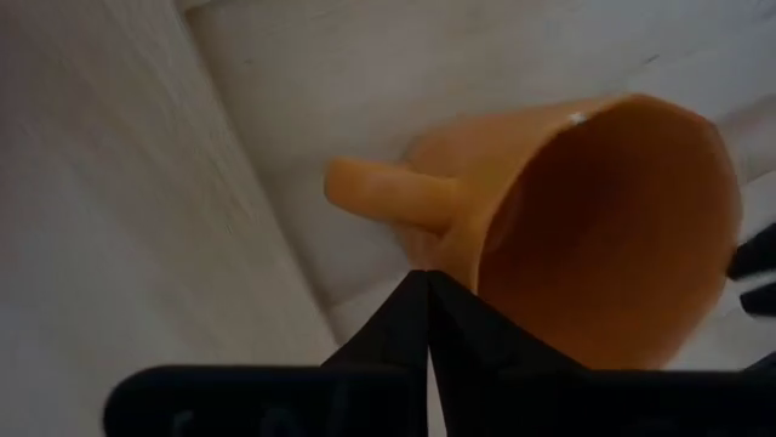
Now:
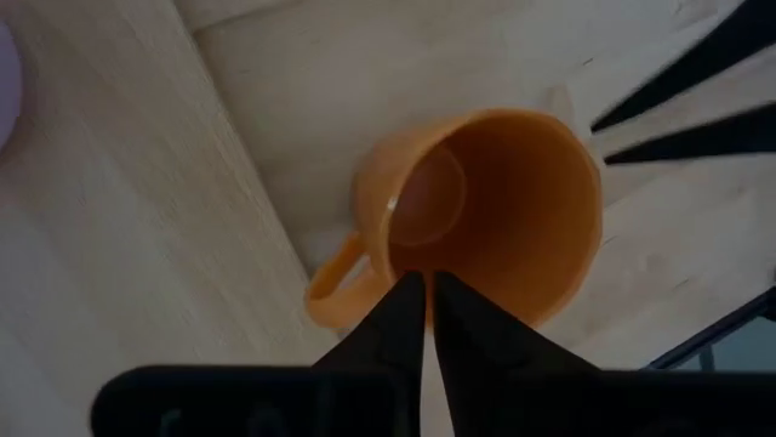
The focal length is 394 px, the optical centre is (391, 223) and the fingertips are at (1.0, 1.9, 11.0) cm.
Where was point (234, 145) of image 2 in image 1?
[232, 153]
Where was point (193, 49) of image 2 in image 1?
[182, 28]
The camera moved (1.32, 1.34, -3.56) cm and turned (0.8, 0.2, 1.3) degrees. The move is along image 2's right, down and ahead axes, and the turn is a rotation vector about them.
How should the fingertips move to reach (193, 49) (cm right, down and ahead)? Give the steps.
In image 1: (182, 28)
Lens distortion: small
Without the rotation = (182, 28) rotated by (-0.8, -0.2, -1.3) degrees = (177, 39)
Shift in x = 177 − 193 = -16 px
Pixels from centre = 177 − 391 = -214 px
Depth = (focal length × move right − pixels from centre × move ahead) / shift = (394 × 1.32 − (-214) × (-3.56)) / (-16) = (520.08 − 761.84) / (-16) = -241.76 / (-16) = 15.1 cm
Right of the camera = (x − centre x) × depth / focal length = (193 − 391) × 15.1 / 394 = -7.6 cm
Down from the camera = (y − centre y) × depth / focal length = (49 − 223) × 15.1 / 394 = -6.7 cm
Offset = (right, down, depth) − fingertips = (-7.6, -6.7, 15.1) − (1.0, 1.9, 11.0) = (-8.6, -8.6, 4.1) cm
Would closing now pinch that exact spot? no
